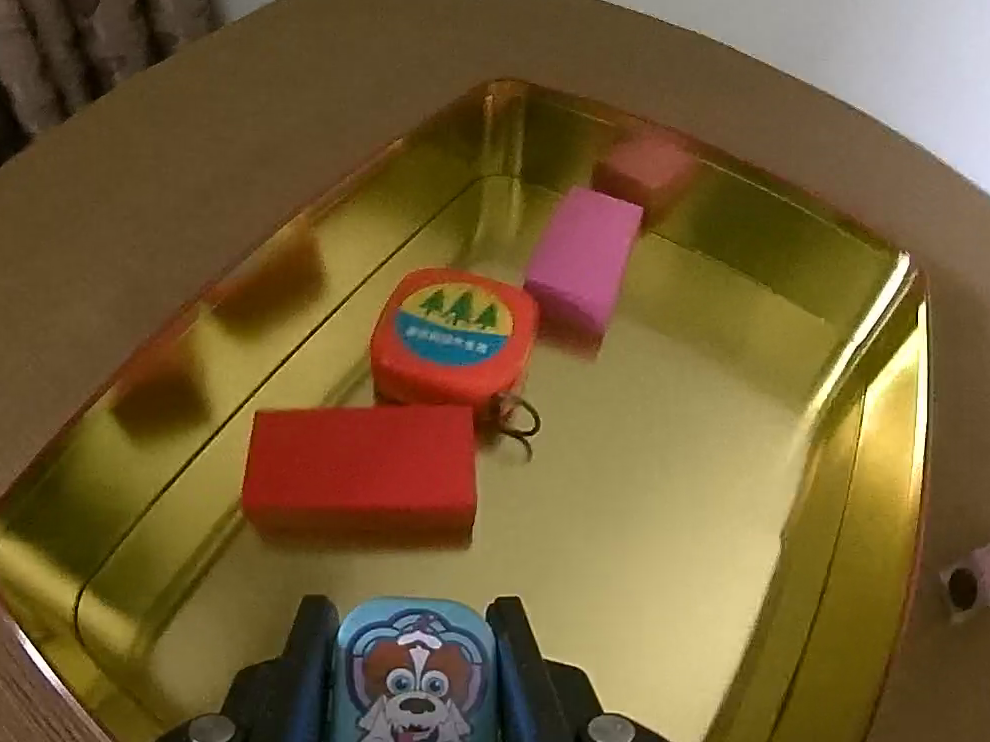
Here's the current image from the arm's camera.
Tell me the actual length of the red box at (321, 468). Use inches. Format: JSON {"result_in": 2.2}
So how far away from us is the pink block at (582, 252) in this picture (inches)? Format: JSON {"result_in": 7.3}
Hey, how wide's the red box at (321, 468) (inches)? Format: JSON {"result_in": 1.3}
